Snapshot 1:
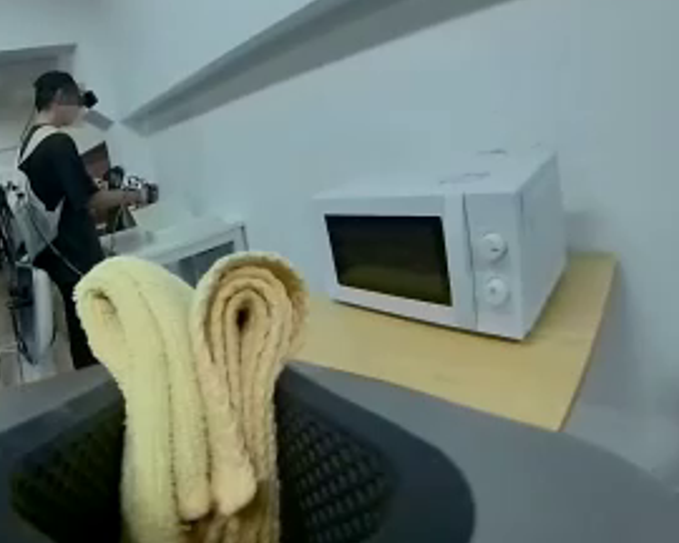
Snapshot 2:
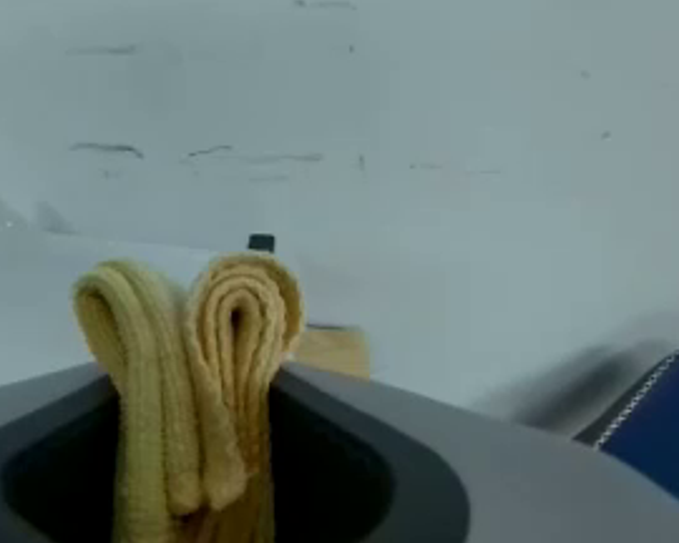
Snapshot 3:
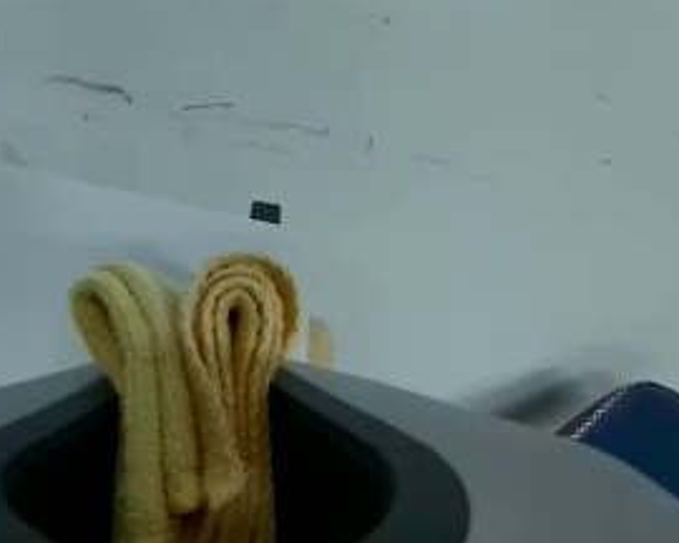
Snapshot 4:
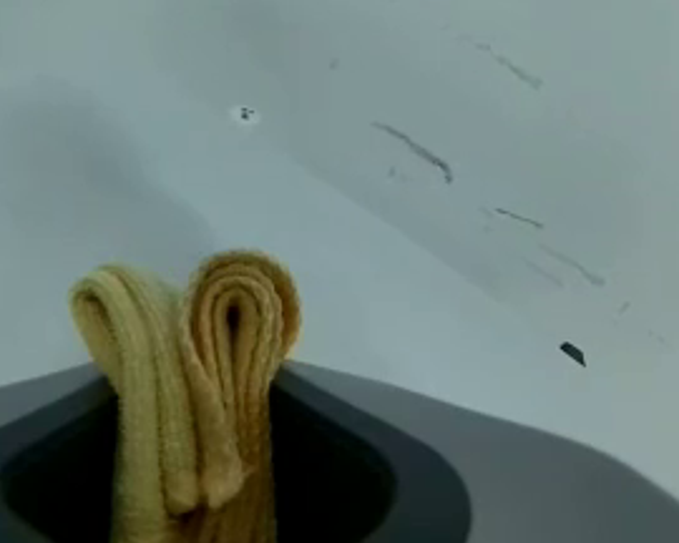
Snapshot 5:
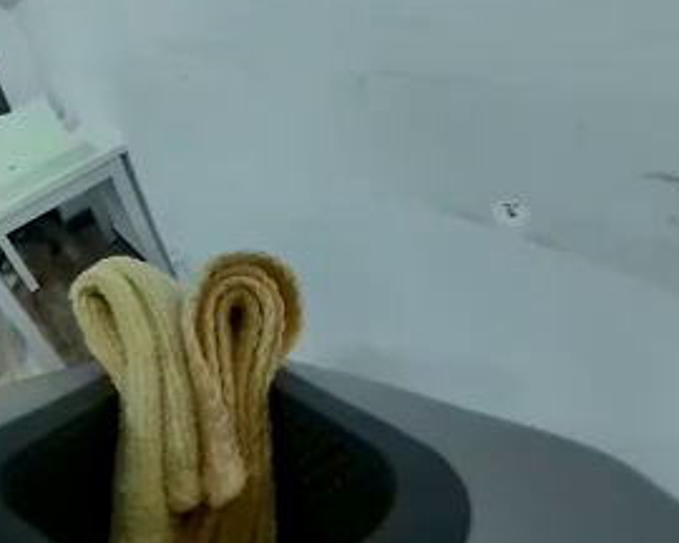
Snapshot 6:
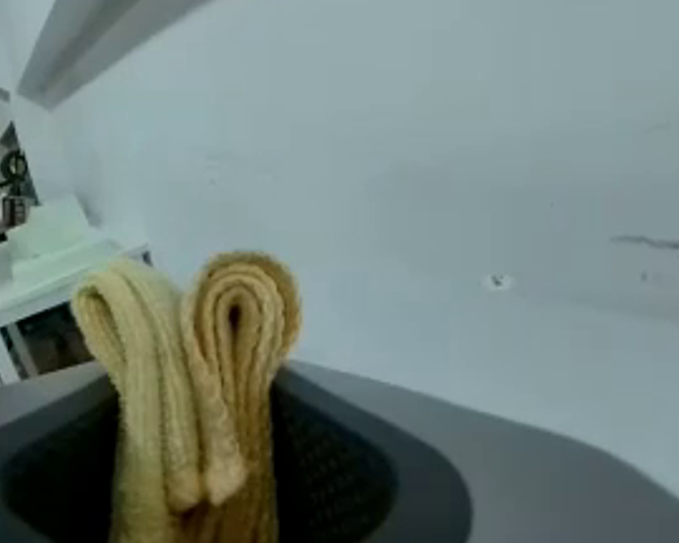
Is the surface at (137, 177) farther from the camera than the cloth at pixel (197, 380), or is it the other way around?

surface at (137, 177)

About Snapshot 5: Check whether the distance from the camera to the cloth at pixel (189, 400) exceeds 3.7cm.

yep

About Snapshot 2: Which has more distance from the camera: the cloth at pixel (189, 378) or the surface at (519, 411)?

surface at (519, 411)

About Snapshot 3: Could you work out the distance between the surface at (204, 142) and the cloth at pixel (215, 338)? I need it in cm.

23.9

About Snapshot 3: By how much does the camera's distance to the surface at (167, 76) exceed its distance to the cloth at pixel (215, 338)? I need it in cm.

14.3

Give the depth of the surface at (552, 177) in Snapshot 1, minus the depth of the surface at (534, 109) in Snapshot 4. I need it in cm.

47.2

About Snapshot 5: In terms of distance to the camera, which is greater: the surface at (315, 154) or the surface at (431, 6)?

surface at (315, 154)

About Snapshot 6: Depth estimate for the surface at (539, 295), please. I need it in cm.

41.4

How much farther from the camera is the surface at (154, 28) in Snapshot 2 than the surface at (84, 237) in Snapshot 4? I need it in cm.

8.7

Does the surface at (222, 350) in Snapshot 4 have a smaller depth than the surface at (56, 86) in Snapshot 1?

yep

